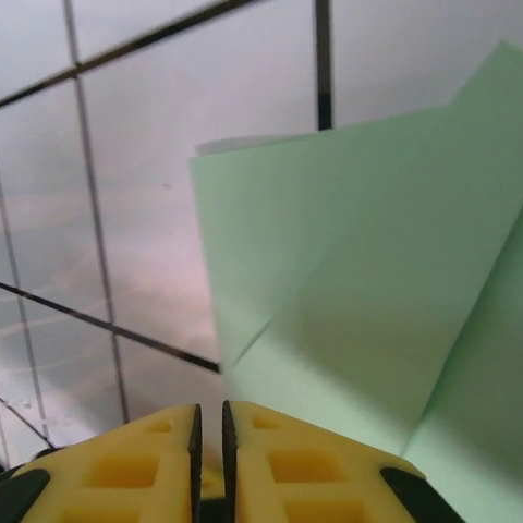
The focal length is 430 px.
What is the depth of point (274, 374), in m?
0.12
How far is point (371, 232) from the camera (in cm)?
9.1
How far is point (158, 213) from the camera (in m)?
0.14
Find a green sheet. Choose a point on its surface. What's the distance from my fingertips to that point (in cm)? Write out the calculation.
Where the fingertips would meet: pixel (212, 424), depth ~ 9.3 cm
Green sheet: pixel (354, 239), depth ~ 9.4 cm
Forward = object depth - fingertip depth = 9.4 - 9.3 = 0.1 cm
Right of the fingertips ~ 3.1 cm
Down from the fingertips ~ -4.0 cm
Total distance = sqrt(forward**2 + right**2 + down**2) = sqrt(0.1**2 + 3.1**2 + (-4.0)**2) = 5.1 cm
